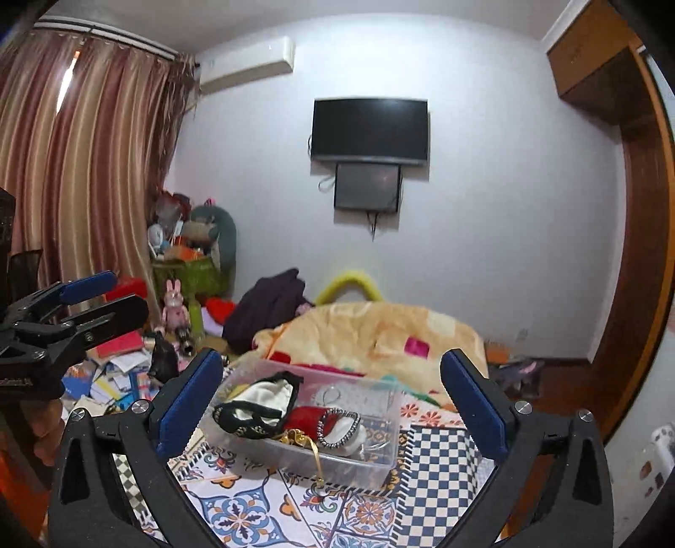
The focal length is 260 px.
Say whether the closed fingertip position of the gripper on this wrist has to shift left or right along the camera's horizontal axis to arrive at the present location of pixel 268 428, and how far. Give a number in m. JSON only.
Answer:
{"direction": "left", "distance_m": 0.072}

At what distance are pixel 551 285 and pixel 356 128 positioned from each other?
5.579ft

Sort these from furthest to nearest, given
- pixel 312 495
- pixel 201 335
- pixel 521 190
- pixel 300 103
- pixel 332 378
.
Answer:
pixel 300 103, pixel 521 190, pixel 201 335, pixel 332 378, pixel 312 495

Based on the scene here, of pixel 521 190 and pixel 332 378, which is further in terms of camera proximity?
pixel 521 190

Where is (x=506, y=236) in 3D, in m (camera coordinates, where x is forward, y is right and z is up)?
(1.381, 1.135, 0.279)

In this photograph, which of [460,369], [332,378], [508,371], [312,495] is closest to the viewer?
[460,369]

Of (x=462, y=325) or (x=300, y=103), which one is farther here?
(x=300, y=103)

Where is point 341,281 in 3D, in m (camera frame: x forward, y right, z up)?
(1.730, 0.078, -0.011)

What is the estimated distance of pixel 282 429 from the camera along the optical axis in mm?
279

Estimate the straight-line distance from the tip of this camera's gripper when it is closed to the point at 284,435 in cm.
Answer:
21.2

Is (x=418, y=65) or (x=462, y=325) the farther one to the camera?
(x=418, y=65)

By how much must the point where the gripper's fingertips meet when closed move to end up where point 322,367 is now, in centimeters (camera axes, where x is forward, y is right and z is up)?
(54.4, -2.1, -19.9)

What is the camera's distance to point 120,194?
1334mm

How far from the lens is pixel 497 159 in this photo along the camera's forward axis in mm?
1274

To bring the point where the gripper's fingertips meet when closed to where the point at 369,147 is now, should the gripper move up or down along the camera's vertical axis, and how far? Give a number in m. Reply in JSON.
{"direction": "up", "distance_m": 0.836}

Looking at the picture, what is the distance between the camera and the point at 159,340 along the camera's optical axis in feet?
2.56

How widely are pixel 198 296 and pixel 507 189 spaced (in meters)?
2.00

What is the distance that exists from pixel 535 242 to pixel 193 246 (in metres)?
2.44

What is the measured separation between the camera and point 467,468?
26.2cm

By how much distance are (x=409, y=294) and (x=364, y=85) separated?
1458mm

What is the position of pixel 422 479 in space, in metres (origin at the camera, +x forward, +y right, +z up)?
(0.259, 0.124, -0.270)

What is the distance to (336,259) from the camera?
1740mm

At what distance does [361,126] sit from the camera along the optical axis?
1.40m

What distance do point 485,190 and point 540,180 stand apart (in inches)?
17.83

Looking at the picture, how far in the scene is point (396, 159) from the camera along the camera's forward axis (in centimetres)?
140.5

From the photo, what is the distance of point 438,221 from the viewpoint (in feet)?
4.91

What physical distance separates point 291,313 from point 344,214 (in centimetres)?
85.4
